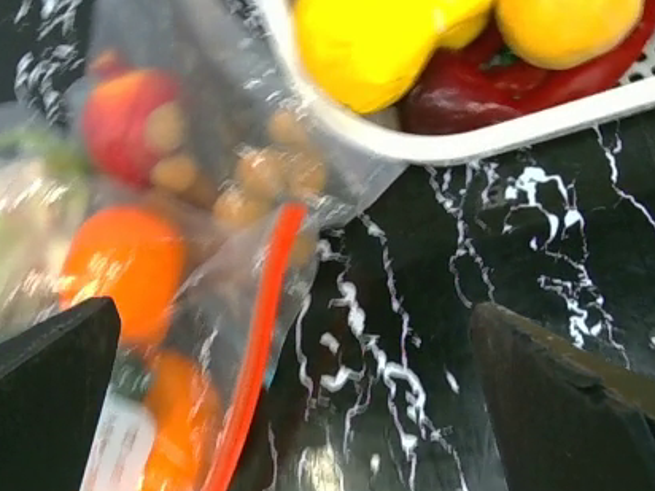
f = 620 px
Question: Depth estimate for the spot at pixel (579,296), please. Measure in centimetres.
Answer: 32.5 cm.

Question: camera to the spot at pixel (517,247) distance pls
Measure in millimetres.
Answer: Close to 336 mm.

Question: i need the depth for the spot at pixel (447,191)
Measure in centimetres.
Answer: Around 35.0 cm.

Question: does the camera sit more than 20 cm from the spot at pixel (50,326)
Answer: no

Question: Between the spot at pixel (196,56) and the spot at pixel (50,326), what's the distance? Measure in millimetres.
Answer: It comes to 211 mm.

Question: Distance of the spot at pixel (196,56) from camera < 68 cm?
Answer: yes

